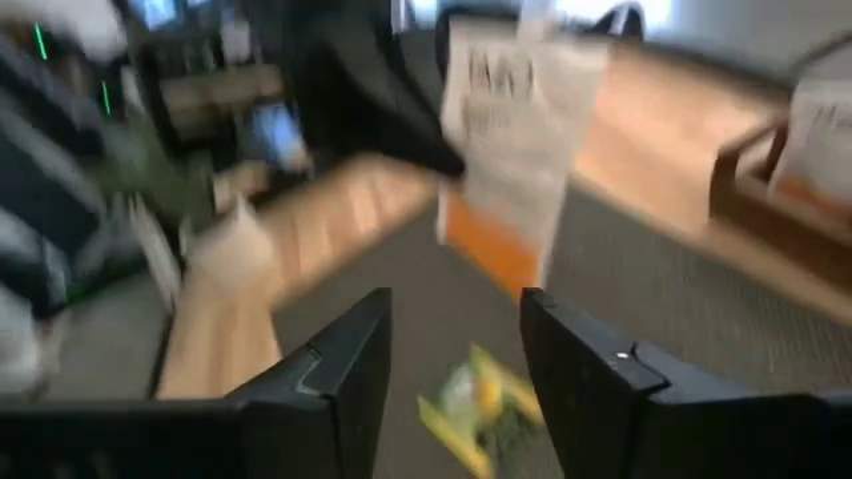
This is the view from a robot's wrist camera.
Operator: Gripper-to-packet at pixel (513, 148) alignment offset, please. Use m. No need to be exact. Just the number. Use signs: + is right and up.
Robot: (0.02, 0.03)
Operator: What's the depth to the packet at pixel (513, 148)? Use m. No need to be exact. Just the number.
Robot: 0.14
